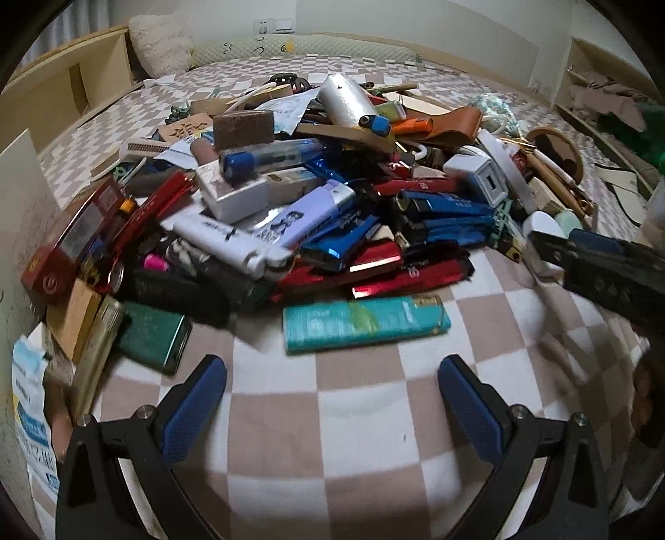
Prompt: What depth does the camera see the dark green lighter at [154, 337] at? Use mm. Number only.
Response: 103

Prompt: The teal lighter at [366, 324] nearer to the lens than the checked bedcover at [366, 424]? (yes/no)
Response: No.

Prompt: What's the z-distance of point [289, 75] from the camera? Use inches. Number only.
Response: 10.9

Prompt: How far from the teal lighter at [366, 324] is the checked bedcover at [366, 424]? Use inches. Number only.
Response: 1.8

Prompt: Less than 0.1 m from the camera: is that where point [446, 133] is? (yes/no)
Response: No.

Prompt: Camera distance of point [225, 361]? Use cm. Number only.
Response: 10.9

